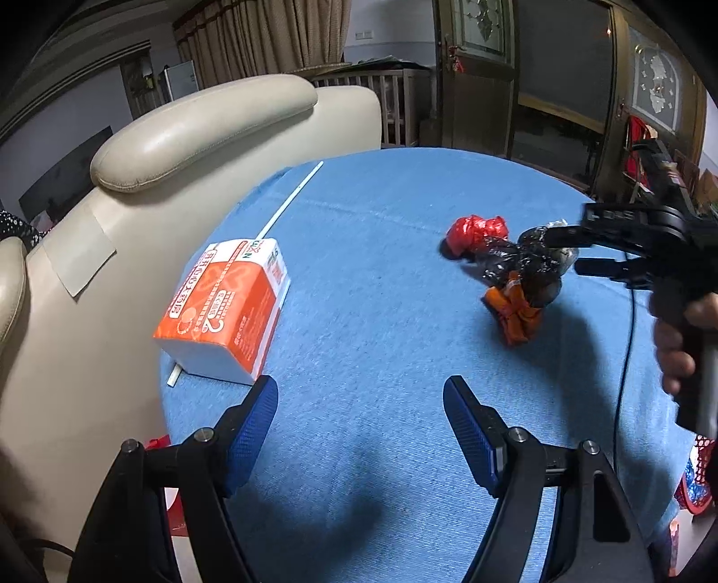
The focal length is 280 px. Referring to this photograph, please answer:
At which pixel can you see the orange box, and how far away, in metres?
[224,305], 0.214 metres

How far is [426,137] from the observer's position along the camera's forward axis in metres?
1.81

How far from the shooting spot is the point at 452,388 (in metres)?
0.10

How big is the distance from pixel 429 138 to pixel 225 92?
181.3 cm

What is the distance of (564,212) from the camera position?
0.42m

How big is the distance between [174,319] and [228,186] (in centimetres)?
37.8

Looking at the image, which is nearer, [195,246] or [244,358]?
[244,358]

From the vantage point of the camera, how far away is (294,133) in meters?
0.56

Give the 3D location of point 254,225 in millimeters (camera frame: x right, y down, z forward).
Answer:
(-176, -139, 433)

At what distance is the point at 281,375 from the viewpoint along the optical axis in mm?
252

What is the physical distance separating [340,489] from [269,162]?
2.012ft

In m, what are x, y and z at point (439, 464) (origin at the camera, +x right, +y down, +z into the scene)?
(0.063, 0.124, 0.186)

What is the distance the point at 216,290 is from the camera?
225 millimetres

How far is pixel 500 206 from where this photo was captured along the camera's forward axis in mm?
429

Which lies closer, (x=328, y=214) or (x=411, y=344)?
(x=411, y=344)

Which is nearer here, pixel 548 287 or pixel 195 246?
pixel 548 287

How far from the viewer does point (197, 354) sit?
0.695ft
